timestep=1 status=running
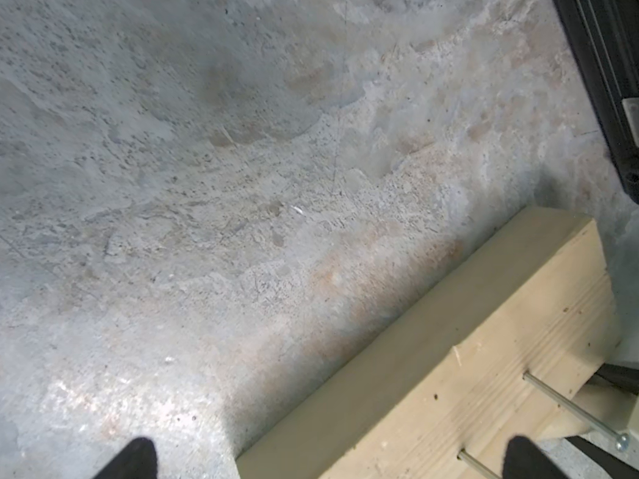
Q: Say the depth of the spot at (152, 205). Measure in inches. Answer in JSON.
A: {"value_in": 6.1}
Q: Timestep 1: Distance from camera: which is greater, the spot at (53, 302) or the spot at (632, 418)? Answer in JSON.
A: {"value": "spot at (632, 418)"}
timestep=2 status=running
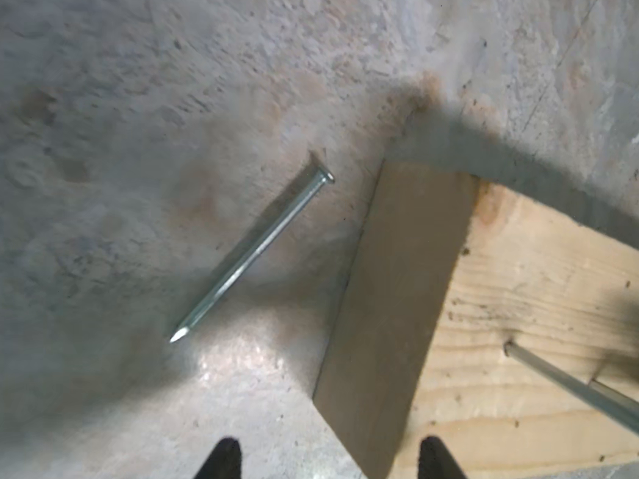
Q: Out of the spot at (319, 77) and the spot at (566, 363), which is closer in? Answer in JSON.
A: {"value": "spot at (319, 77)"}
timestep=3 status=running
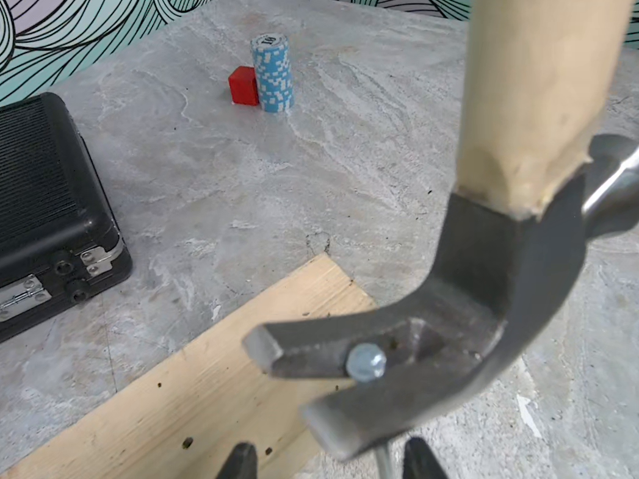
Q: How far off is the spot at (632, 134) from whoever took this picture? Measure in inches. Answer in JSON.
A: {"value_in": 15.5}
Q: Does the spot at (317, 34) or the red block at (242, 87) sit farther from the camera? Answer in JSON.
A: {"value": "spot at (317, 34)"}
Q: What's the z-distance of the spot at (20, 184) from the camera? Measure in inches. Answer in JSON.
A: {"value_in": 12.2}
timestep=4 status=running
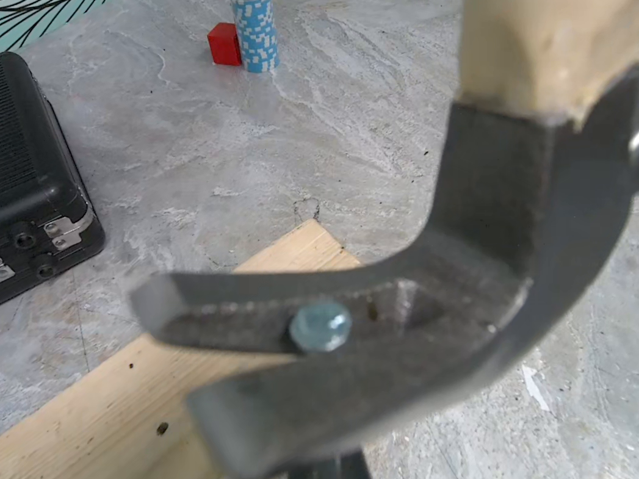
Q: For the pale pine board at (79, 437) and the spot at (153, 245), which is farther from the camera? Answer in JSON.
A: {"value": "spot at (153, 245)"}
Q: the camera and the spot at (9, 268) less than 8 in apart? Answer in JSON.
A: {"value": false}
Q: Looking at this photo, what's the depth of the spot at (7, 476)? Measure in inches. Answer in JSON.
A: {"value_in": 7.0}
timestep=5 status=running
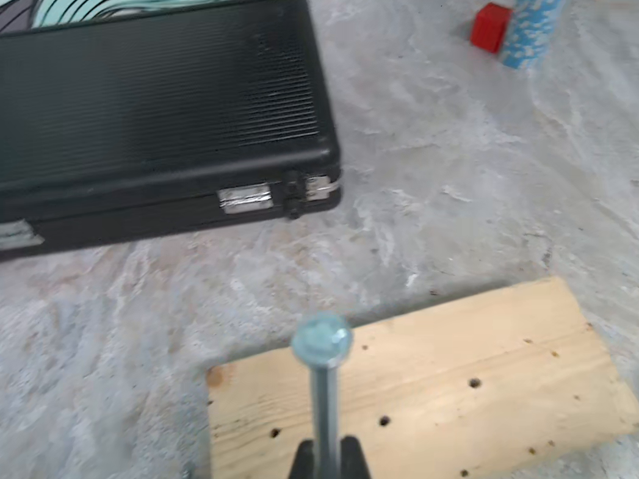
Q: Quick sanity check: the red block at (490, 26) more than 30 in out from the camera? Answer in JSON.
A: {"value": false}
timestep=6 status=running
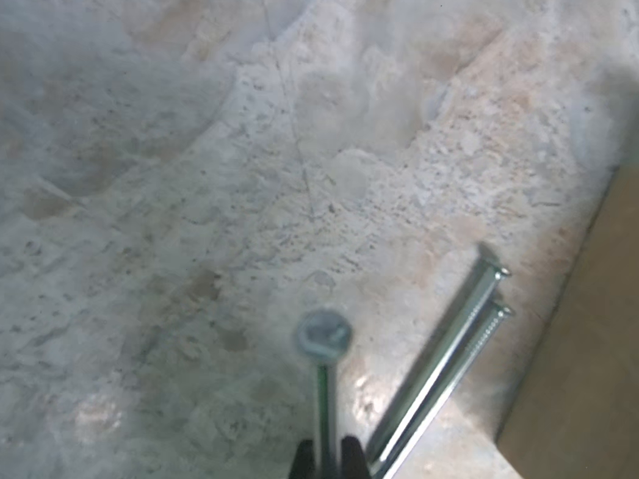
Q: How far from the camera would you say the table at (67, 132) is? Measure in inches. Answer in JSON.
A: {"value_in": 3.2}
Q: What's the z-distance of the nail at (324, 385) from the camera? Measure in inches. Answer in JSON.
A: {"value_in": 3.9}
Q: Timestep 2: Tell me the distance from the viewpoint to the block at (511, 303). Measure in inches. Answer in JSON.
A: {"value_in": 4.3}
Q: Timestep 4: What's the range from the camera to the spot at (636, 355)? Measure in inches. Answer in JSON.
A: {"value_in": 8.9}
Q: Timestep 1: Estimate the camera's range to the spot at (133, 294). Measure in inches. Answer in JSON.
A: {"value_in": 6.2}
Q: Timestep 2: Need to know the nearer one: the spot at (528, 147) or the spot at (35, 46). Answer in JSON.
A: {"value": "spot at (35, 46)"}
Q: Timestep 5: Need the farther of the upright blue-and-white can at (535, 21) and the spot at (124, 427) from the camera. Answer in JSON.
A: {"value": "upright blue-and-white can at (535, 21)"}
